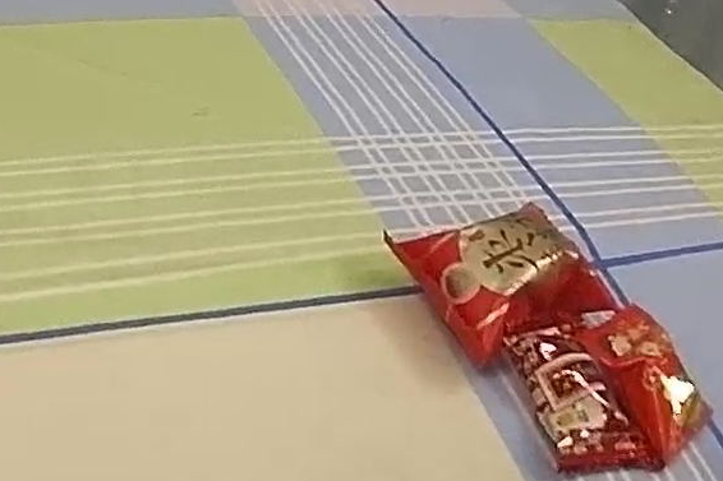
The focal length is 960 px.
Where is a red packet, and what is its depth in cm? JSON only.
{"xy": [506, 274], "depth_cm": 27.0}
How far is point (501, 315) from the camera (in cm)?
26.5
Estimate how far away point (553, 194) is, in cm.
34.4
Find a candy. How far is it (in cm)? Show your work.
Pixel: (584, 424)
Edges: (545, 328), (608, 467)
Apparent size = √((608 - 545)² + (467 - 328)²) = 153 px
Actual size ≈ 4.4 cm
Depth = focal length · actual size / apparent size = 960 · 4.4 / 153 = 27.6 cm
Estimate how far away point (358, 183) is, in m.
0.326
